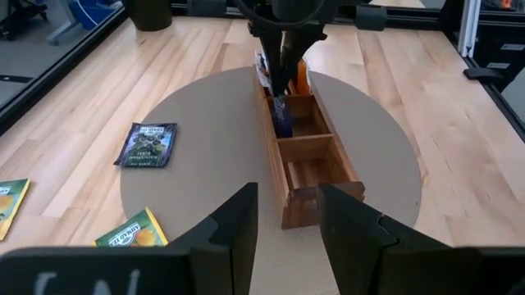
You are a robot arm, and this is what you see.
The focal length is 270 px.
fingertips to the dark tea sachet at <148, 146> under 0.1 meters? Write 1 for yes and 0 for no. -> 0
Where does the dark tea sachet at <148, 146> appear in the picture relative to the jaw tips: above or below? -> above
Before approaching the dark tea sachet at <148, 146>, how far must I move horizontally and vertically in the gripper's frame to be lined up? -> 0.161 meters to the left, then 0.057 meters down
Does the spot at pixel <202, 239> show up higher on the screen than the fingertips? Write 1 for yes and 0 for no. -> 0
